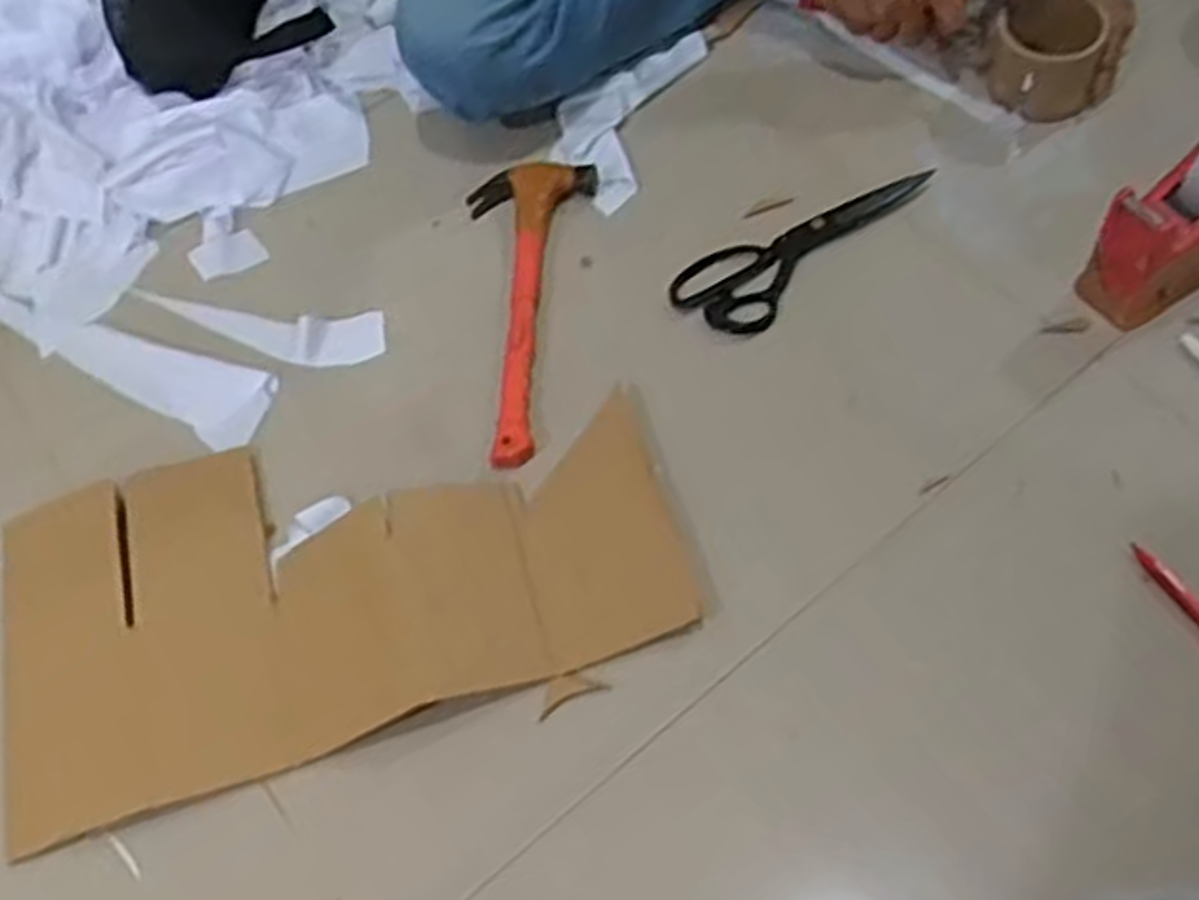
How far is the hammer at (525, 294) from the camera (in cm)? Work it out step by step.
Edge pixels: (562, 162), (492, 466)
Real span parallel to the image plane ≈ 23.8 cm
Span in the image = sqrt((562 - 492)^2 + (466 - 162)^2) = 312 px
Focal length ≈ 1150 px
Depth = focal length * real span / span in the image = 1150 * 23.8 / 312 = 87.7 cm
